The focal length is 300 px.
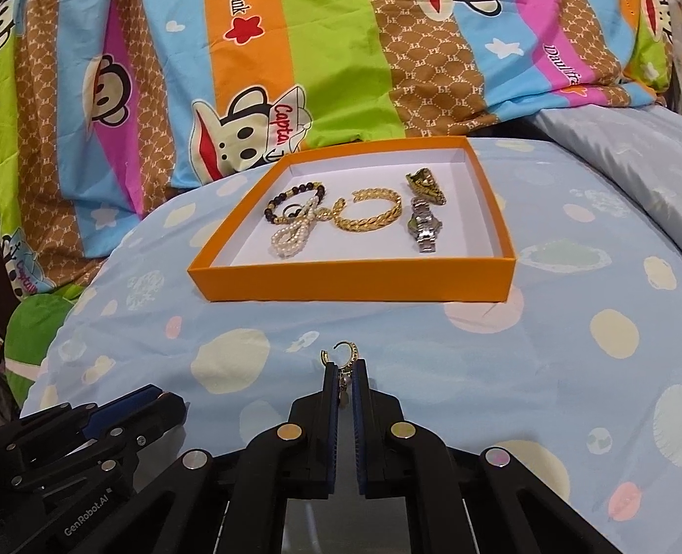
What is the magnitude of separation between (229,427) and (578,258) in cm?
24.3

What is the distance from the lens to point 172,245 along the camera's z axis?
30.9 cm

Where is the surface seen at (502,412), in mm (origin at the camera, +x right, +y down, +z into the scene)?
(72, 59, 112)

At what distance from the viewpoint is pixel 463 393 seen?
0.124 meters

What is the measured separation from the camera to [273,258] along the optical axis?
23.7 cm

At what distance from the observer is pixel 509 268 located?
0.140 m

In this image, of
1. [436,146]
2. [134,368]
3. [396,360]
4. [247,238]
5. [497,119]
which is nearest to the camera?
[396,360]

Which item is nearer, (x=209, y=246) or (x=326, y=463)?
(x=326, y=463)

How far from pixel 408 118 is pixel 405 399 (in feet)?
1.287

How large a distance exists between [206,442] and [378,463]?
0.114 m

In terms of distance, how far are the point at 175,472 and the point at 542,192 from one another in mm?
313

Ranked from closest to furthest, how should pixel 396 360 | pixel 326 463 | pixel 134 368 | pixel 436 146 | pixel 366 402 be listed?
pixel 326 463
pixel 366 402
pixel 396 360
pixel 134 368
pixel 436 146

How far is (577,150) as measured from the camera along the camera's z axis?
26.9 centimetres

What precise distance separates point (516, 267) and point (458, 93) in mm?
325

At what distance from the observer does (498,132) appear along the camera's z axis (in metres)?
0.379

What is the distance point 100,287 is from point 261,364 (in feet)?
0.958

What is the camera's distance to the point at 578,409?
0.323 ft

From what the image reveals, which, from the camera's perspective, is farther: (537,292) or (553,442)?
(537,292)

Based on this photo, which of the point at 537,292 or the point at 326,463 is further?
the point at 537,292

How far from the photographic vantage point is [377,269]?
161 millimetres

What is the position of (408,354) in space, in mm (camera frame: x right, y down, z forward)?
(34, 39, 147)

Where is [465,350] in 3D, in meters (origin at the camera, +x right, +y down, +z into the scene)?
(0.062, 0.036, 0.140)

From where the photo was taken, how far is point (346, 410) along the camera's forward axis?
0.133m
